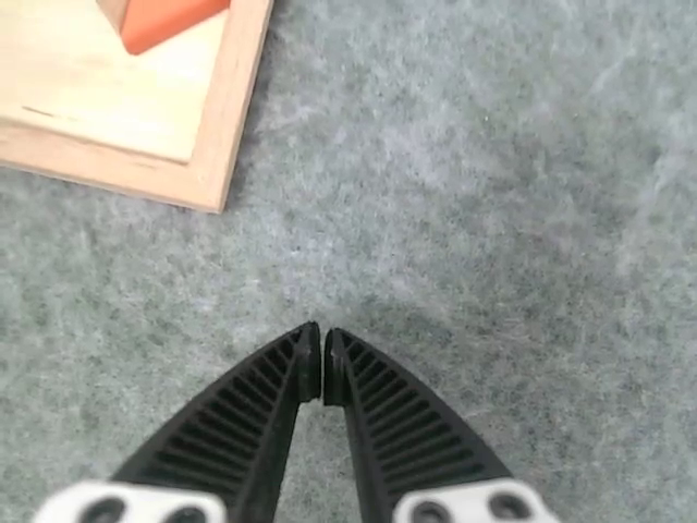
[INFO] Euclidean the spot at (689, 83)–the spot at (124, 72) (cm): 18.1
[INFO] lens-to-spot at (444, 155) distance (cm): 15.4
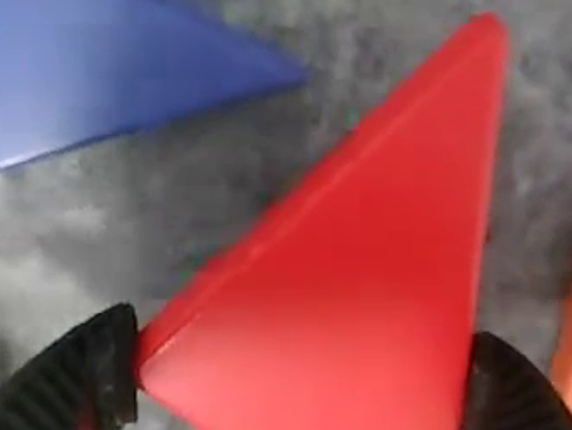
[INFO] Euclidean the spot at (177, 76)–the spot at (251, 0) (cm): 1.8
[INFO] lens-to-spot at (12, 265) distance (cm): 12.9
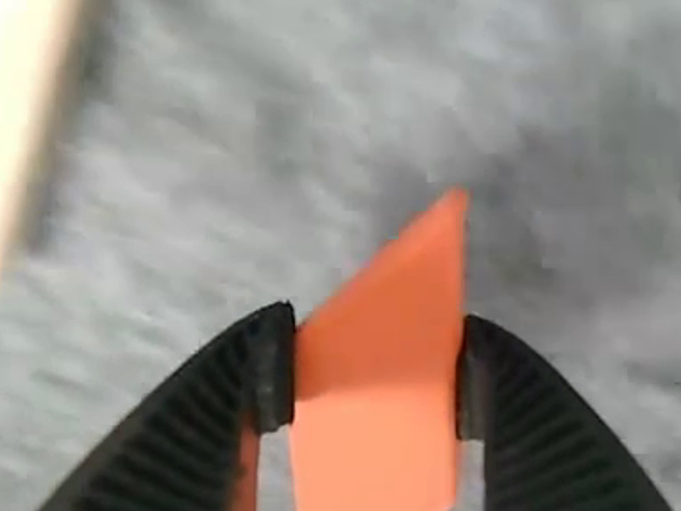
[INFO] Euclidean the spot at (97, 256)–the spot at (38, 208) (cm): 1.3
[INFO] lens-to-spot at (517, 436) distance (cm): 9.9
